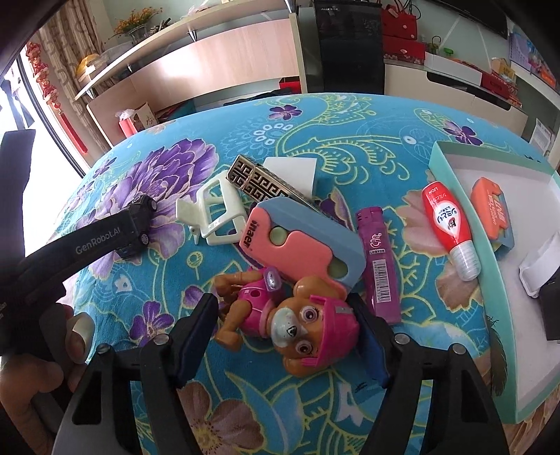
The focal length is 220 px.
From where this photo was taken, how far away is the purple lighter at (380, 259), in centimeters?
12 cm.
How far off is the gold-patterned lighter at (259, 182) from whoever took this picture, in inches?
5 in.
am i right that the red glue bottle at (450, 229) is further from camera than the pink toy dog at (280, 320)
Yes.
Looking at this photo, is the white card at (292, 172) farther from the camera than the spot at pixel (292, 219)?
Yes.
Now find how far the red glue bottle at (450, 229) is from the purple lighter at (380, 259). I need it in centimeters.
6 cm.
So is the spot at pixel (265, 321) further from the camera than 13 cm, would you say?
No.
